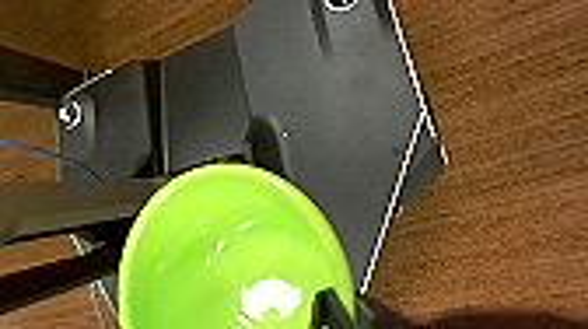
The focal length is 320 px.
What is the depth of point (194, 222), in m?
0.17
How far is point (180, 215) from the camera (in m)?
0.16
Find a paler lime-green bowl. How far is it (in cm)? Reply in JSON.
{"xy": [232, 253], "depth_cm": 17.7}
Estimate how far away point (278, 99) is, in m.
0.45
